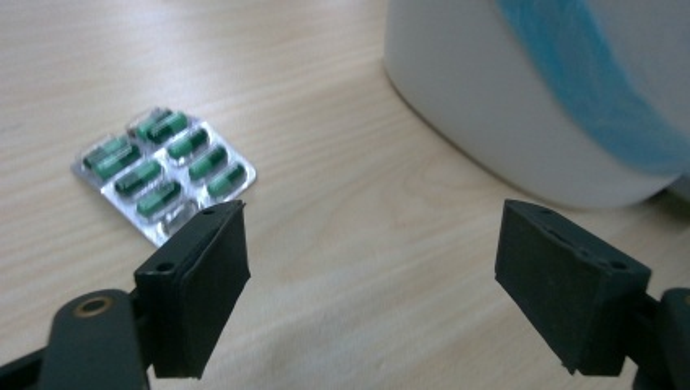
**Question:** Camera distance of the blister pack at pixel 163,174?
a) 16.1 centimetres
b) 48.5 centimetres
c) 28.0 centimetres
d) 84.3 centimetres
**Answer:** a

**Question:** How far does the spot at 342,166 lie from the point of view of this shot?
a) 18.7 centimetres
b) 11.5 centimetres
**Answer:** a

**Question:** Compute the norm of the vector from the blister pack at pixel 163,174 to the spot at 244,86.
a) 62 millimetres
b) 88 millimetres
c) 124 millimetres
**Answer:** b

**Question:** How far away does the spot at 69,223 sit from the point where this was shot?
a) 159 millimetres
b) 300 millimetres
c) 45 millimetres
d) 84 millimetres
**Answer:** a

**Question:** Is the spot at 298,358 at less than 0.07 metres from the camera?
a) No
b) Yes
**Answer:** a

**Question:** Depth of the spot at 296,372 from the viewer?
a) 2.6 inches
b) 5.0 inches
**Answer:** b

